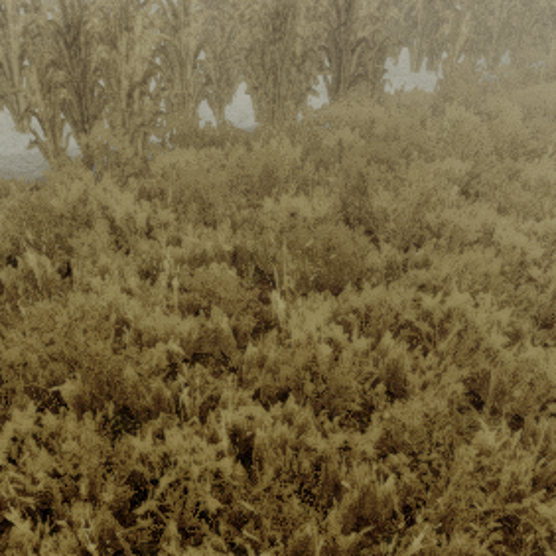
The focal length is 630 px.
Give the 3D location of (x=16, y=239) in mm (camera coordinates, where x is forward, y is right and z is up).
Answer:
(5560, -2313, 307)

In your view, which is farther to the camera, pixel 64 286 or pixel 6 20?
pixel 6 20

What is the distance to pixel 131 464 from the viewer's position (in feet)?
10.5

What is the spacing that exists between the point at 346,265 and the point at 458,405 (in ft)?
5.08

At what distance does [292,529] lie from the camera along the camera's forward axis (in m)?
3.14

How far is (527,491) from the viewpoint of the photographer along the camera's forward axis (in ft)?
11.1

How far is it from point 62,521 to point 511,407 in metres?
2.99

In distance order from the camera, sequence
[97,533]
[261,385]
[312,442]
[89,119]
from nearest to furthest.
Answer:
1. [97,533]
2. [312,442]
3. [261,385]
4. [89,119]

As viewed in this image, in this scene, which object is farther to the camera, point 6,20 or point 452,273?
point 6,20

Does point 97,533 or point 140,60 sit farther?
point 140,60

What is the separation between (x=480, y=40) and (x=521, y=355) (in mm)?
9838

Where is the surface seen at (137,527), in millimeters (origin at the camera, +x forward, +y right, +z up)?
(3040, -726, -1285)

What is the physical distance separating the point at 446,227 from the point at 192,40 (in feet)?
15.2

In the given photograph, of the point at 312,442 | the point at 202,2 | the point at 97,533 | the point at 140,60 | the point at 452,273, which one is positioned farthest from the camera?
the point at 202,2

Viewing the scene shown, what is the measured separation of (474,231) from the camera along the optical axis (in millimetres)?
5833

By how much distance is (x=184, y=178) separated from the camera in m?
6.25

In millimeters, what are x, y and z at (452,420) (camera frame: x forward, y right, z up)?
(4054, 1121, -946)

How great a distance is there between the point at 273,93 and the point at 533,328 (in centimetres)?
504

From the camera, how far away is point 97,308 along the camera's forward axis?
4.72 metres

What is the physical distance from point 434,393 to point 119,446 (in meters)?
1.98

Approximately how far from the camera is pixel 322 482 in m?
3.52

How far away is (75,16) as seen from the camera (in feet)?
24.6

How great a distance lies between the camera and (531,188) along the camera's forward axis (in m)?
7.04
